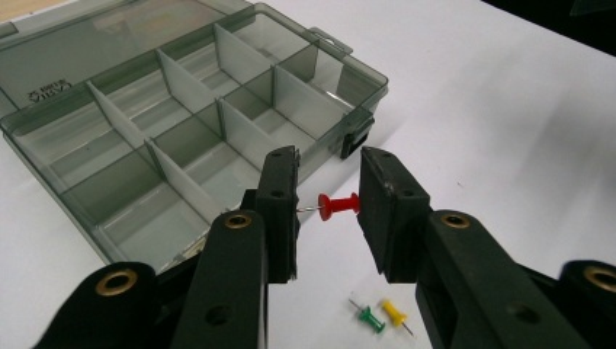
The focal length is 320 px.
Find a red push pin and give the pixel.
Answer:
[336, 205]

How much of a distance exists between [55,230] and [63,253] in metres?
0.016

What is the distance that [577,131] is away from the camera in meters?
0.277

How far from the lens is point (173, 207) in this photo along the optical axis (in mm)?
193

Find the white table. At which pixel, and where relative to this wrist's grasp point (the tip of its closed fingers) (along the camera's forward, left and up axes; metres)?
[509,109], offset (0.171, -0.171, 0.060)

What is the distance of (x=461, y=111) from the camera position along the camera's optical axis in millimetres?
273

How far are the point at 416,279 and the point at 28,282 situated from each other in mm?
196

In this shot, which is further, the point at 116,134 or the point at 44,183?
the point at 116,134

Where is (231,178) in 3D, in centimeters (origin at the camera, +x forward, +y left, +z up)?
(21.0, 5.1, -0.2)

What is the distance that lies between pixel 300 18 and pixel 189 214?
238 millimetres

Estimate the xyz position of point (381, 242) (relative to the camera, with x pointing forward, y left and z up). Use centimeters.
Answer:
(7.0, -1.6, -1.5)

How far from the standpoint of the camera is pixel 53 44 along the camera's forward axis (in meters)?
0.254

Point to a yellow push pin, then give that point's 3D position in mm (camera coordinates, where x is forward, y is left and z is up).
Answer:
[392, 311], at (170, -46, -74)

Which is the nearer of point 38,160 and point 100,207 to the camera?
point 100,207

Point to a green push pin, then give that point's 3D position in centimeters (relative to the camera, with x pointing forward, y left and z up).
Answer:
(369, 319), at (16.7, -3.3, -7.7)

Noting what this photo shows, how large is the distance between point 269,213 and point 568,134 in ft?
1.038

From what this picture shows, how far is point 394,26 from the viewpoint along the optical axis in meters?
0.336

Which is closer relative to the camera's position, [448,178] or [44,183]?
[44,183]

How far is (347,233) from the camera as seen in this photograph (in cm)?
19.8

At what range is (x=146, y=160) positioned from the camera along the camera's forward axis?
6.95 inches

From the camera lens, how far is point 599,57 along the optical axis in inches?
13.74

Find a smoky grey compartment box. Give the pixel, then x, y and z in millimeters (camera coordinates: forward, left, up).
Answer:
(180,131), at (183, 74, 25)
